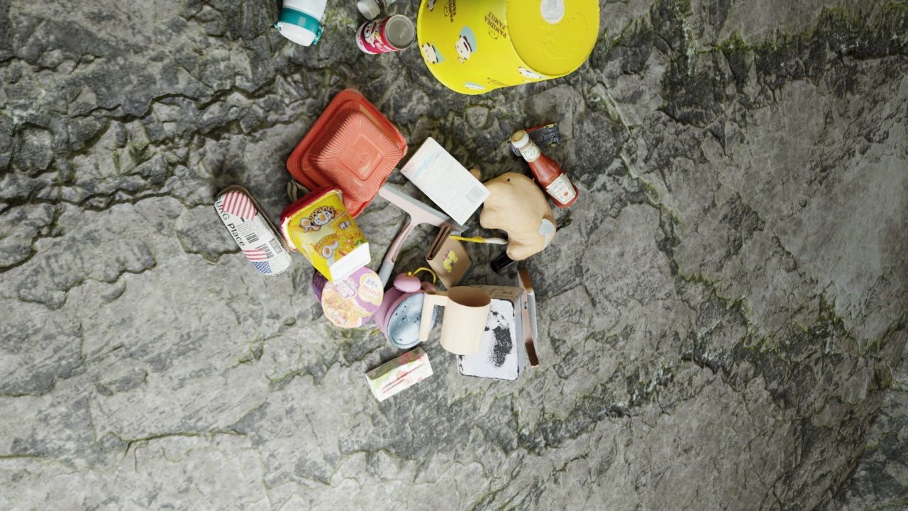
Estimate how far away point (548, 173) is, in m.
1.279
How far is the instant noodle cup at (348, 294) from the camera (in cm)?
114.7
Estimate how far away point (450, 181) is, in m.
1.196
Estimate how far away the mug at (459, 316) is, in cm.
121.1
